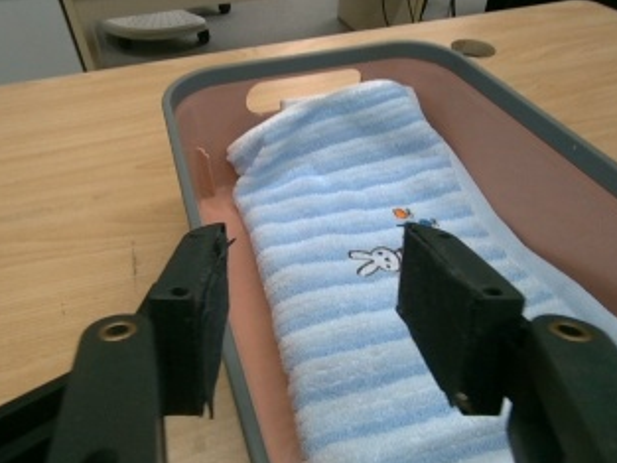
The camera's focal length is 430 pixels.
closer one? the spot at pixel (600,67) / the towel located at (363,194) Of the spot at pixel (600,67) and the towel located at (363,194), the camera is closer to the towel located at (363,194).
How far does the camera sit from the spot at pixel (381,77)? In camera coordinates, the spot at pixel (381,77) has a depth of 304 mm.
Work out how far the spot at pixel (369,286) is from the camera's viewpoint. From the viewpoint of this photo, the spot at pixel (369,286) is 238 mm away.
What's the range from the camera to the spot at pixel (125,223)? The depth at the spot at pixel (125,223) is 288 mm.
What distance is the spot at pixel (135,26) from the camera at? From the look of it, the spot at pixel (135,26) is 1665 mm from the camera.
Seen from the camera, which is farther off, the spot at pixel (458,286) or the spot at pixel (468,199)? Out of the spot at pixel (458,286) and the spot at pixel (468,199), the one further from the camera is the spot at pixel (468,199).
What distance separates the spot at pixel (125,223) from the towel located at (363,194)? distance from the spot at pixel (125,223) to the towel located at (363,194) is roughly 164 mm
